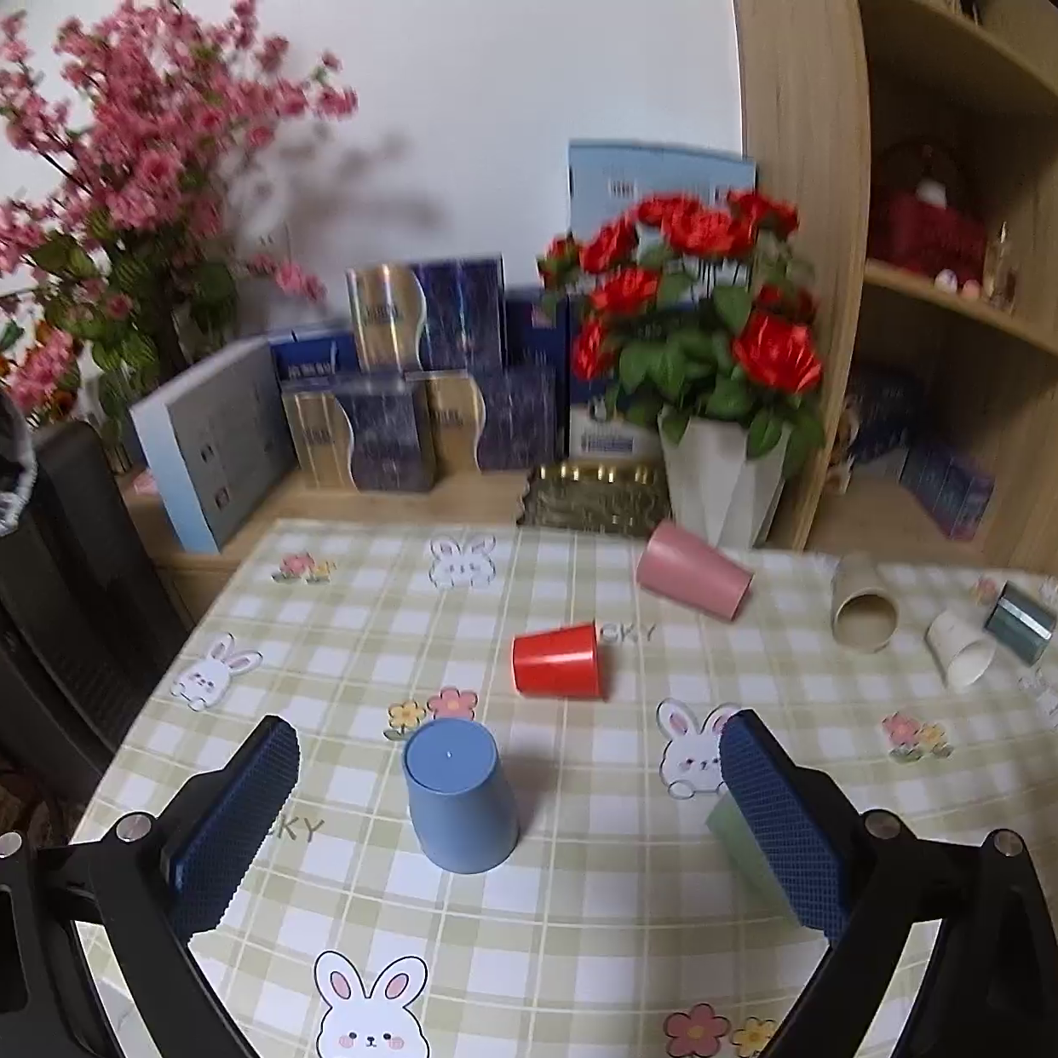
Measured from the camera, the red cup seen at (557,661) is 39.7 centimetres away.
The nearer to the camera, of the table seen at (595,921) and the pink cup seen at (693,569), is the table.
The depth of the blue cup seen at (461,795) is 25.7 centimetres.
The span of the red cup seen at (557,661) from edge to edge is 7.3 centimetres.
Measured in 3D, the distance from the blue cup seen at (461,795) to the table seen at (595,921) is 13.7 centimetres.
